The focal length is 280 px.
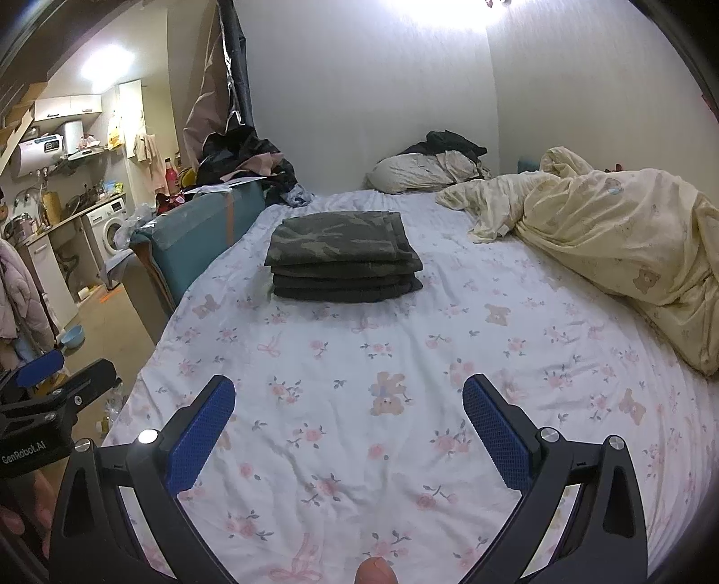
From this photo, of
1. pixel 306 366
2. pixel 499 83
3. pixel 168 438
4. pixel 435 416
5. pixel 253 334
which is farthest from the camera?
pixel 499 83

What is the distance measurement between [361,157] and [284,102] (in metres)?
0.585

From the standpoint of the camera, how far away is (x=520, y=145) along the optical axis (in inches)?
47.09

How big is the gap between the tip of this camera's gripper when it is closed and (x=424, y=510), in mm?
207

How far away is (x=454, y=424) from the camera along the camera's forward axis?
29.6 centimetres

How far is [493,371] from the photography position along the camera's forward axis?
35.1cm

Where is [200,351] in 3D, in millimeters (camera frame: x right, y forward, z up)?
(-278, 459, -100)

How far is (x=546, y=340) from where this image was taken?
0.376 metres

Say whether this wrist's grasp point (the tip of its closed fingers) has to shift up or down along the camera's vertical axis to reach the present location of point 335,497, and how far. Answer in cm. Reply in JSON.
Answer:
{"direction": "down", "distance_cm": 17.5}

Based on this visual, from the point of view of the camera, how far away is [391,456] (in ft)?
0.903

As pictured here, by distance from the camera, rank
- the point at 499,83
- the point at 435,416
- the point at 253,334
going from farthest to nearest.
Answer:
the point at 499,83 → the point at 253,334 → the point at 435,416

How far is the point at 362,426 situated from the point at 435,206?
1.050 meters

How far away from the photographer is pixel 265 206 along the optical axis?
51.28 inches

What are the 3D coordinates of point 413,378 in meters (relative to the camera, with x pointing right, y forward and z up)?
(0.092, 0.375, -0.115)

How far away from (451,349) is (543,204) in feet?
1.632

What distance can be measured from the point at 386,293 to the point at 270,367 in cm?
26.7

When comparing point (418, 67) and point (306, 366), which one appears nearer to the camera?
point (306, 366)

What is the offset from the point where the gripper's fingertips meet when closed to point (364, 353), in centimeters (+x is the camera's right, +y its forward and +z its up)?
(2.3, 30.6, -5.2)

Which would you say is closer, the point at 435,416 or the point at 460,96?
the point at 435,416

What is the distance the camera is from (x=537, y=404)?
0.281 metres

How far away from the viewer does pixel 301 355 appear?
0.443 m

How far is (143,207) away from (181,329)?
74.0 cm

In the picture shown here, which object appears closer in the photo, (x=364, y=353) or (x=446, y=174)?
(x=364, y=353)

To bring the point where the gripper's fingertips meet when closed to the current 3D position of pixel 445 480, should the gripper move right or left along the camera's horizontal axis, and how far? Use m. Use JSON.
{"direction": "right", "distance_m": 0.101}

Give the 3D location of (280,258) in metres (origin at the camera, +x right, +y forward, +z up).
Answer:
(-0.134, 0.528, 0.078)

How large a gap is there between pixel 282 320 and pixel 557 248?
65.2 centimetres

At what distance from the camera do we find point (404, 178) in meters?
1.323
